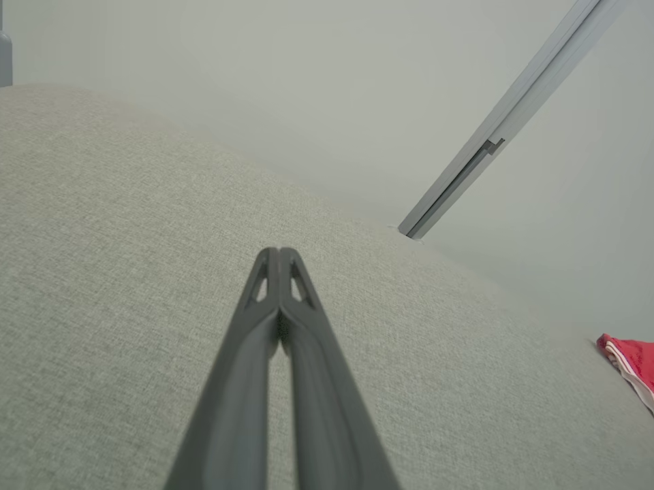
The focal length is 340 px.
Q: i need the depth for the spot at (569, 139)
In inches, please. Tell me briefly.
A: Approximately 26.1 inches.
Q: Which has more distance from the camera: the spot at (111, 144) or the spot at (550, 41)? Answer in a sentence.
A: The spot at (550, 41), it's more distant.
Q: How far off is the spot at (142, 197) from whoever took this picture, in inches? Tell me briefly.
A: Estimated at 10.3 inches.
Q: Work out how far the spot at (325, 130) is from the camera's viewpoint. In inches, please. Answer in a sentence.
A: The spot at (325, 130) sits about 26.9 inches away.
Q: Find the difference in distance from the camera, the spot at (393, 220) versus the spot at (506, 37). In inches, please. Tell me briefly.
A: 8.2 inches farther.
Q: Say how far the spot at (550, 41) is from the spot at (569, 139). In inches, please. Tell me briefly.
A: 7.3 inches
